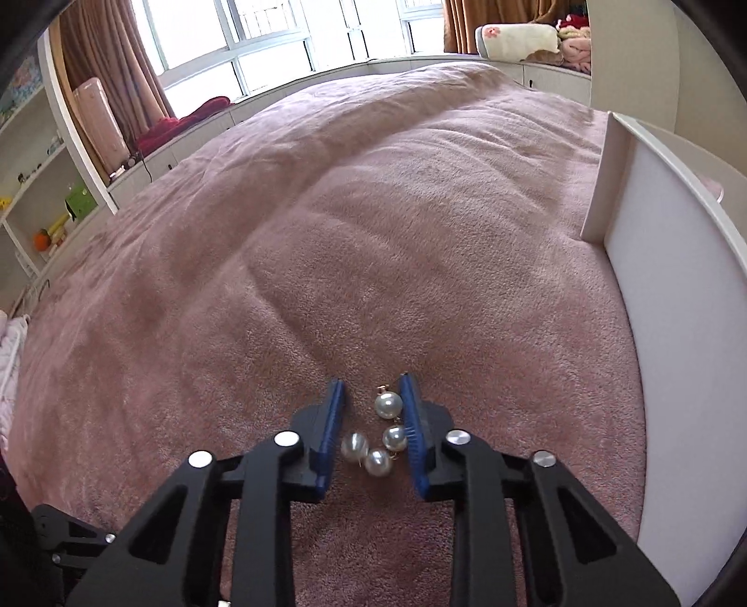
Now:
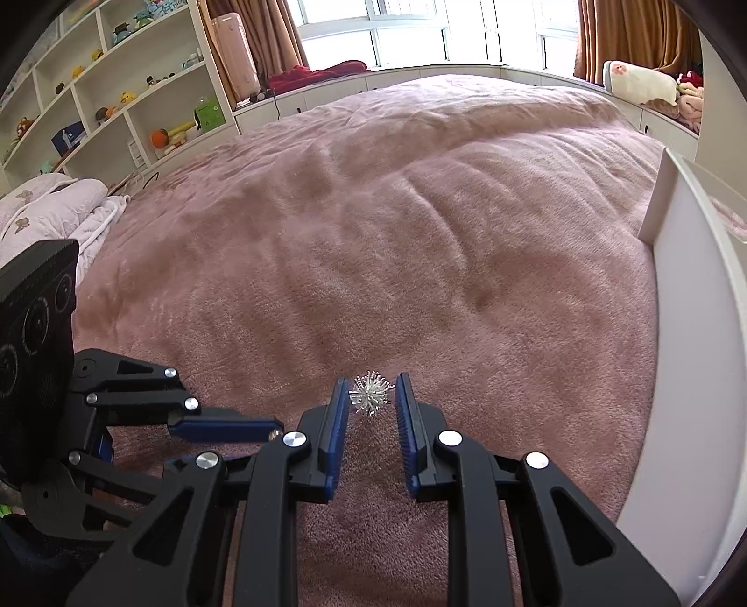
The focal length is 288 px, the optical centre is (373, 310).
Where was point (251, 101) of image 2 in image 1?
[124, 168]
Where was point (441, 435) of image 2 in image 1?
on the gripper
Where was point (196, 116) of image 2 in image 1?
[68, 207]
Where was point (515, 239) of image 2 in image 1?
[410, 340]
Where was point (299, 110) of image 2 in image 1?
[169, 167]
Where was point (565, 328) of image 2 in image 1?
hidden
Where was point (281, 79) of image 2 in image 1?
[148, 138]
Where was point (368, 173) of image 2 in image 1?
[202, 270]
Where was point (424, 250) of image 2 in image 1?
[279, 407]
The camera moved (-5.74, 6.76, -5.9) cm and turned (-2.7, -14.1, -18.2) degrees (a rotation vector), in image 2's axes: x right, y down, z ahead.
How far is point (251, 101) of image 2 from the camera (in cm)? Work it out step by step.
Same point in image 1: (124, 168)
Lens distortion: too large to triangulate
Estimated depth ≈ 115.1 cm
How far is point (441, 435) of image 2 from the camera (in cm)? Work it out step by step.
Same point in image 1: it moves with the camera, so can't triangulate
Estimated depth ≈ 7.8 cm
